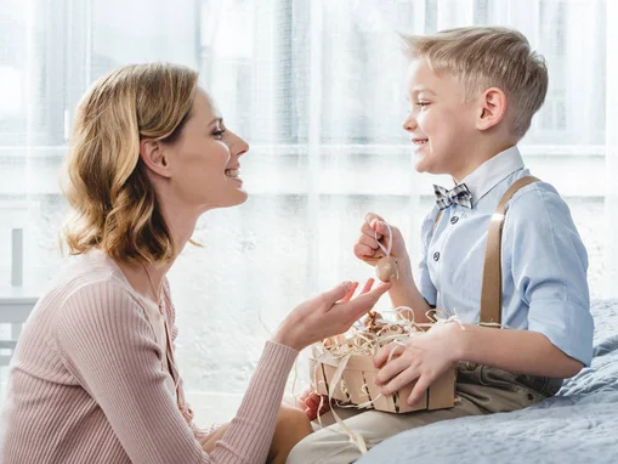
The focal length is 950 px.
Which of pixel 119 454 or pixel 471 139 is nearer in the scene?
pixel 119 454

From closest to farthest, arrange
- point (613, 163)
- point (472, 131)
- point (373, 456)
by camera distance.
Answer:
1. point (373, 456)
2. point (472, 131)
3. point (613, 163)

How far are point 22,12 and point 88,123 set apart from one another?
2219 millimetres

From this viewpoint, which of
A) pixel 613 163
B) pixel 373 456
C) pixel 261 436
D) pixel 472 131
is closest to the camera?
pixel 373 456

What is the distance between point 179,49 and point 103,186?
2.07 metres

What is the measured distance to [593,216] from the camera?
11.7 ft

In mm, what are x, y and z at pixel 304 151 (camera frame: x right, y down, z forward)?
(-18, -296, 3473)

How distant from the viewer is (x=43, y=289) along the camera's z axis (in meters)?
3.05

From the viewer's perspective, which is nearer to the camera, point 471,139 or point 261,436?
point 261,436

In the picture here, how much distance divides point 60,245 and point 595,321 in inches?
42.8

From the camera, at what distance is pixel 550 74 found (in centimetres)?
353

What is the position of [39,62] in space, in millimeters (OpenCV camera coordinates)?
(-984, -619, 3447)

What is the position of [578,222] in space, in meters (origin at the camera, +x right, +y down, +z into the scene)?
(1.01, -0.03, 3.57)

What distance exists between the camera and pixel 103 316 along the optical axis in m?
1.26

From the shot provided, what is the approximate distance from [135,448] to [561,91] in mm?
2692

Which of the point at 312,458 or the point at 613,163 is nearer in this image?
the point at 312,458

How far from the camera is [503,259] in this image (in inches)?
57.5

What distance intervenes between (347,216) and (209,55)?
78 centimetres

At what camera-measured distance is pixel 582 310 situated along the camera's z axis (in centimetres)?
134

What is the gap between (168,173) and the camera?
5.09 feet

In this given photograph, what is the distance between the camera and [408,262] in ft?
5.73

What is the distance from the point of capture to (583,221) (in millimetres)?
3572

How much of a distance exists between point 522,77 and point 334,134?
1843mm
